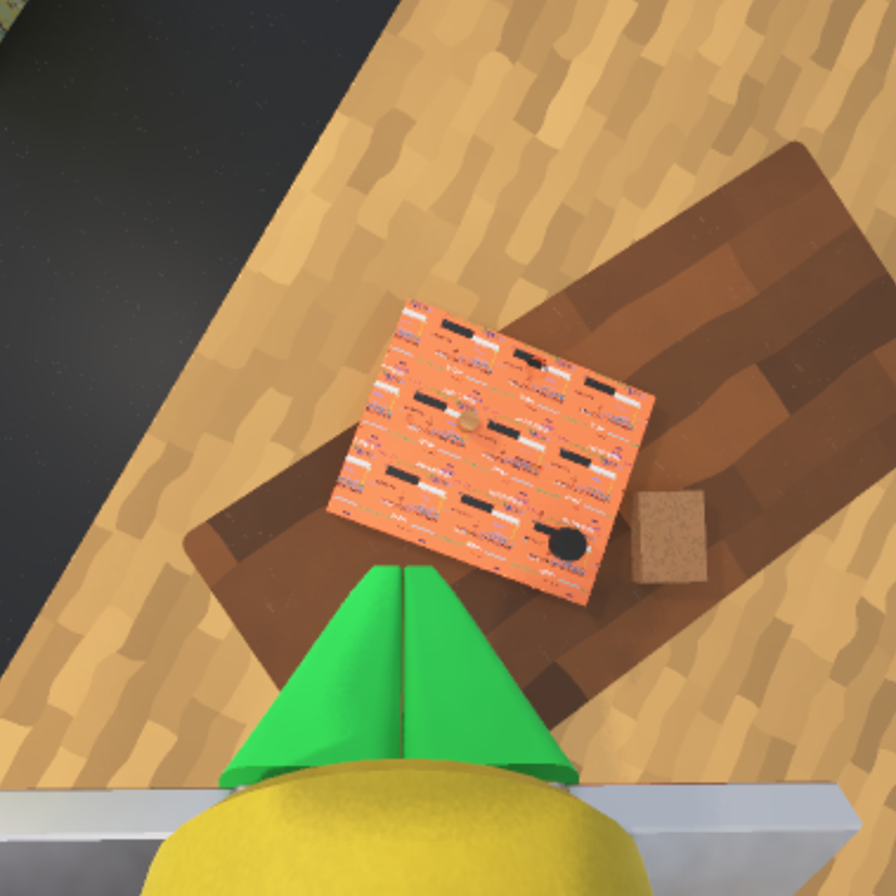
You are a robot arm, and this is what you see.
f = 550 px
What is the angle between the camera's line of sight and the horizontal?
79°
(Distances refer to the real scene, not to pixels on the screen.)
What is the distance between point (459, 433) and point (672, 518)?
19 centimetres
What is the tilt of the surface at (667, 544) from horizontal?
0°
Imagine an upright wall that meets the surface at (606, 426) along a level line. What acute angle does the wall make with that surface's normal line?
0°
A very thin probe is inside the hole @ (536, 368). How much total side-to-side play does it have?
2 centimetres
